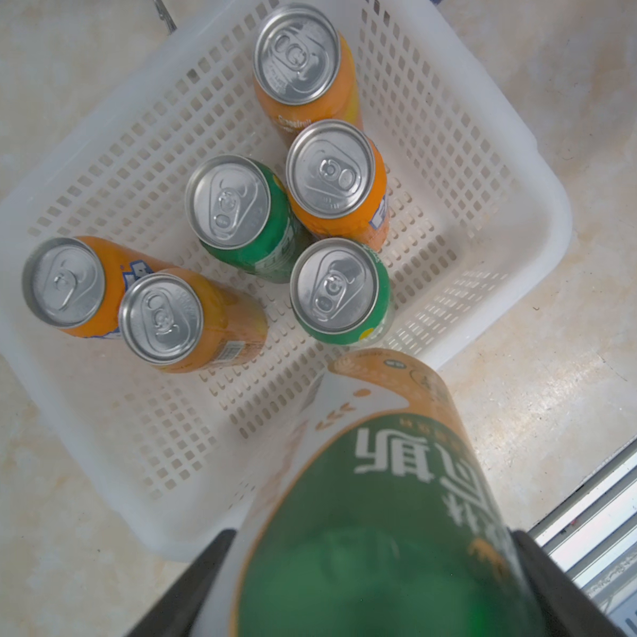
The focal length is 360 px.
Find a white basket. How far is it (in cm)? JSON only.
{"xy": [166, 439], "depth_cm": 28.4}
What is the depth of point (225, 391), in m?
0.335
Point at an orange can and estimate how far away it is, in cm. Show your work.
Pixel: (304, 74)
Edge pixels: (254, 82), (352, 59)
Span in the image = √((352 - 254)² + (82 - 59)²) = 101 px
Physical span ≈ 6.0 cm
Depth = focal length · physical span / span in the image = 360 · 6.0 / 101 = 21.4 cm
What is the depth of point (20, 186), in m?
0.244
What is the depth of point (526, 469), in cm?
32.2
